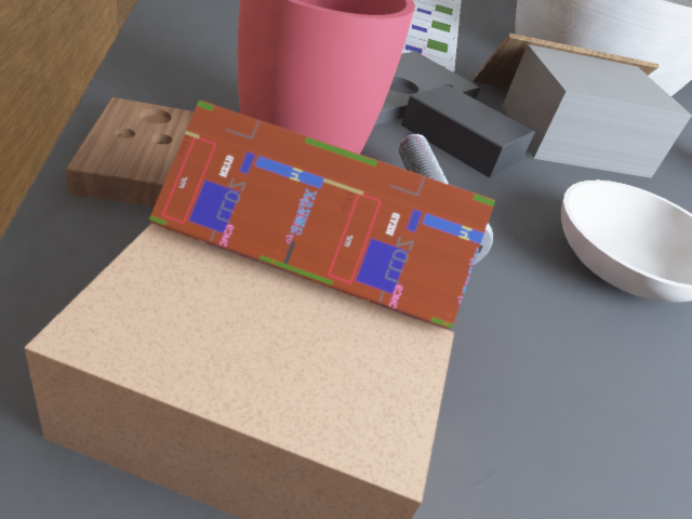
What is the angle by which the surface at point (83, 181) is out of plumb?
~0 degrees.
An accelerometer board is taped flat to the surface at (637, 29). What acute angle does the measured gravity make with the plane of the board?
~7 degrees.
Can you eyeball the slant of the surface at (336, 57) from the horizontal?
~88 degrees.
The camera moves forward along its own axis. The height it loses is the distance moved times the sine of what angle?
~39 degrees.
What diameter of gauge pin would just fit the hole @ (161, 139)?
~1 centimetre.
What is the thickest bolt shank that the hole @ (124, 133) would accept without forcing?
~1 centimetre.
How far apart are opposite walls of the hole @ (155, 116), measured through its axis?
~2 centimetres.
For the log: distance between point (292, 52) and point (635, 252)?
~24 centimetres.
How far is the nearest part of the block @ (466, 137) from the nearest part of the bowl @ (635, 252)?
~5 centimetres.
